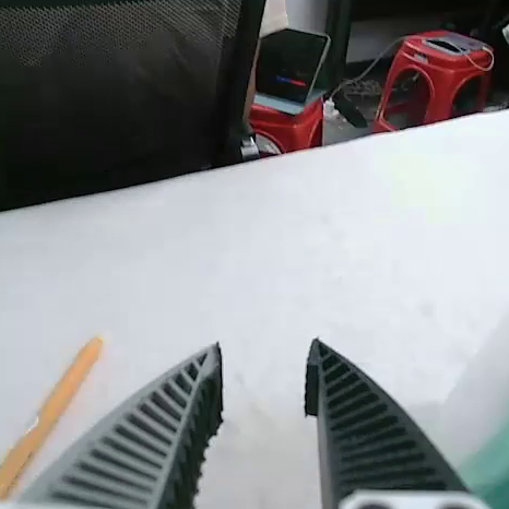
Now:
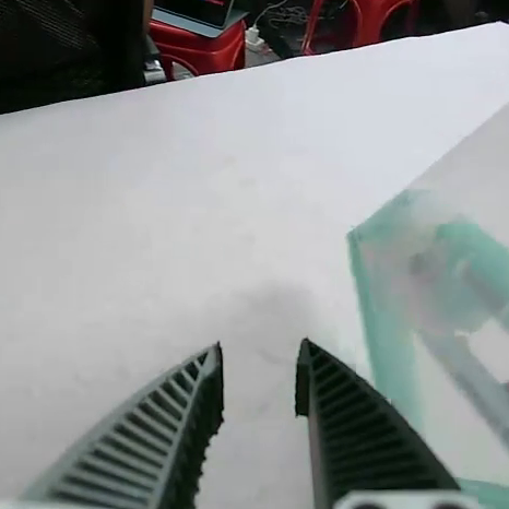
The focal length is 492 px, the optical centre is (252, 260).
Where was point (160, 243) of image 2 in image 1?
[265, 285]
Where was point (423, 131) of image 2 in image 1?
[490, 198]
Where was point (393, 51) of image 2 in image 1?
[463, 129]
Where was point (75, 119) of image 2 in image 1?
[197, 188]
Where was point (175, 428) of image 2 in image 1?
on the gripper
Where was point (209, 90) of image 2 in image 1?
[302, 164]
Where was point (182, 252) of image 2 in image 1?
[283, 294]
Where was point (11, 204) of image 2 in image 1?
[152, 253]
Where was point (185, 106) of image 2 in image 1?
[282, 177]
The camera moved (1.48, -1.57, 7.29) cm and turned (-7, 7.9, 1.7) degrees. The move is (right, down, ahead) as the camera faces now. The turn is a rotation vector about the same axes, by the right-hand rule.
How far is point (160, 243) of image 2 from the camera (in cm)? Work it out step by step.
Same point in image 1: (265, 285)
Lens distortion: small
With the camera's turn undone = (265, 285) rotated by (7, -7.9, -1.7) degrees = (197, 225)
Shift in x = 197 - 160 = 37 px
Pixels from centre = 197 - 252 = -55 px
Depth = (focal length · move right - pixels from centre · move ahead) / shift = (492 · 1.48 - (-55) · 7.29) / 37 = (728.16 - (-400.95)) / 37 = 1129.11 / 37 = 30.5 cm
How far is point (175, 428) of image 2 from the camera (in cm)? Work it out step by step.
Same point in image 1: it moves with the camera, so can't triangulate
Depth ≈ 9.8 cm
